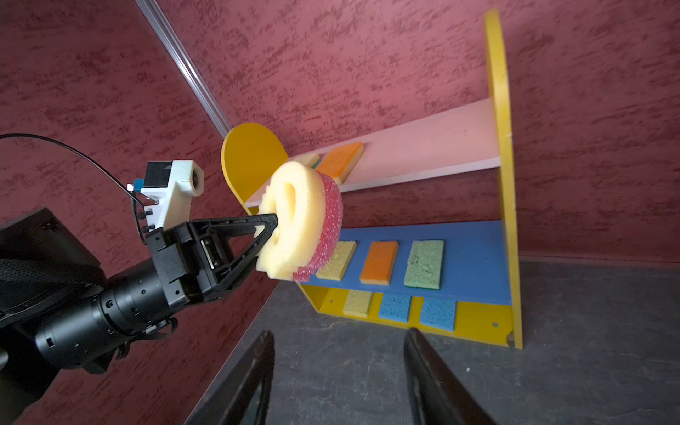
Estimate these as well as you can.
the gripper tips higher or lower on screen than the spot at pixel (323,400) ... higher
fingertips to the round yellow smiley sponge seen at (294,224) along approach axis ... 11.2 cm
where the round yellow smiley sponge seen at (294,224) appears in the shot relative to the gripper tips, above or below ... above
